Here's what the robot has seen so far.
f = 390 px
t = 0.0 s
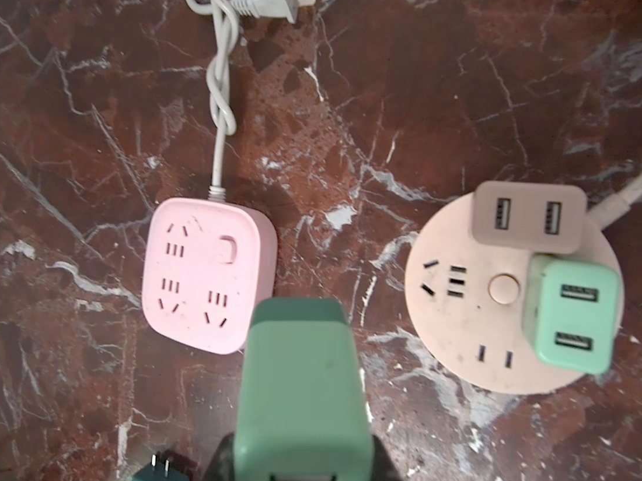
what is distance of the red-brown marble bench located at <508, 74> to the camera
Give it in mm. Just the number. 237
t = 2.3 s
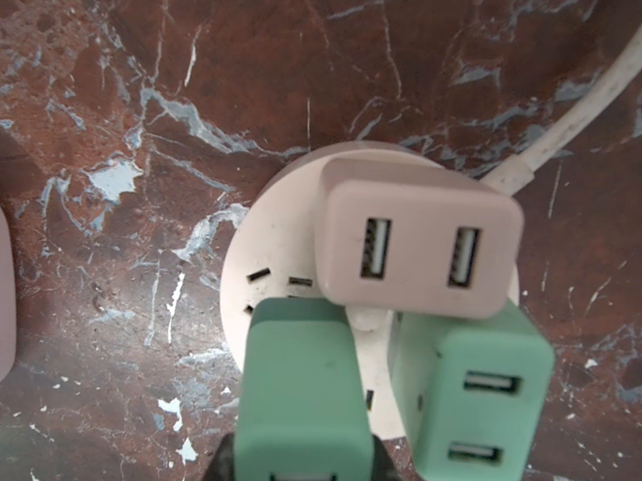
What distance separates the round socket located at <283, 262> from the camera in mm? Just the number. 132
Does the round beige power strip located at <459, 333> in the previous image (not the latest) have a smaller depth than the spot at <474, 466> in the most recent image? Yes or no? No.
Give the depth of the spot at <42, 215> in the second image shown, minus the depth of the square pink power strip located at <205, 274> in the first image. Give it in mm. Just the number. -119
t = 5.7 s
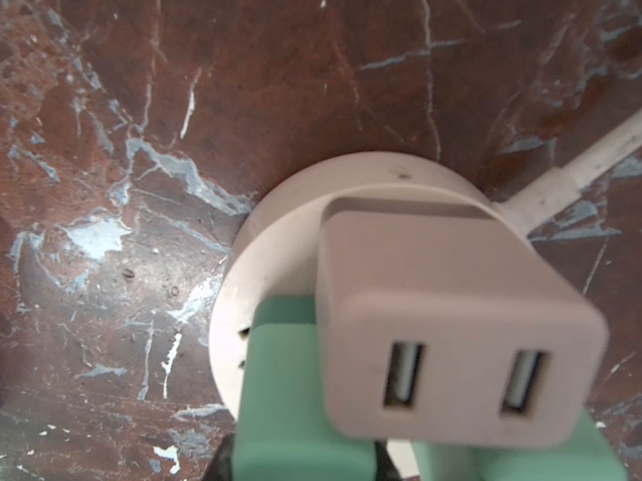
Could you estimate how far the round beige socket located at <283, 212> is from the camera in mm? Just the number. 102
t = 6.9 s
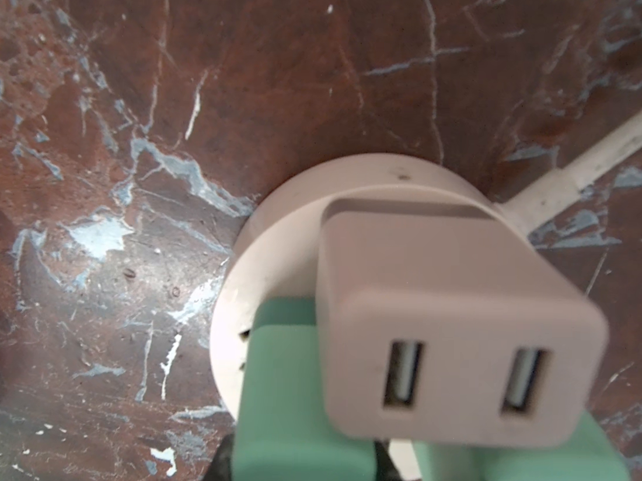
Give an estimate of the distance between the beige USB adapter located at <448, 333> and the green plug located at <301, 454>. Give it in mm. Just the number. 32
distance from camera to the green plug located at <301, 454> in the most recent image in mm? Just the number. 68
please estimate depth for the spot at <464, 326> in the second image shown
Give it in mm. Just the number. 90
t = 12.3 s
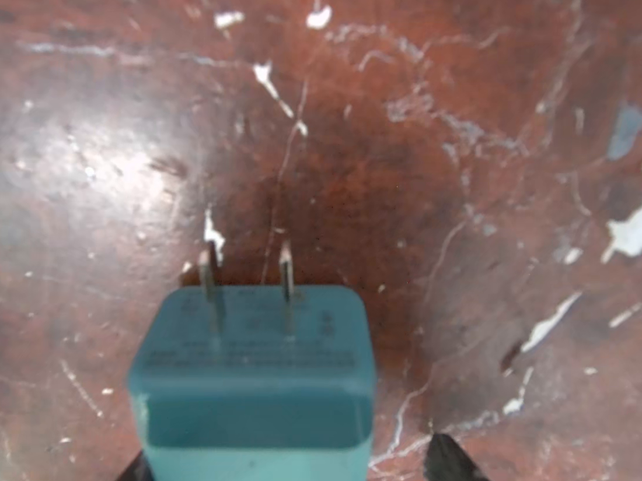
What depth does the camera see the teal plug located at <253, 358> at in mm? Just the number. 67
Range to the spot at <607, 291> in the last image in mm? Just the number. 87
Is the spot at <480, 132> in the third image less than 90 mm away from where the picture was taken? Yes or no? No.
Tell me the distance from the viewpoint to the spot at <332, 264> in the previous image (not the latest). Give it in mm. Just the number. 66
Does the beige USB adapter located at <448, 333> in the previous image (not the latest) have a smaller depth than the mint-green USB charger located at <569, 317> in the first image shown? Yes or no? Yes.
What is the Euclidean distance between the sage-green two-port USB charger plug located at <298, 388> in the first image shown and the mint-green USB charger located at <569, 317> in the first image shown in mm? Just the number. 133
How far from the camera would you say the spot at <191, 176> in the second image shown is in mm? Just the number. 153
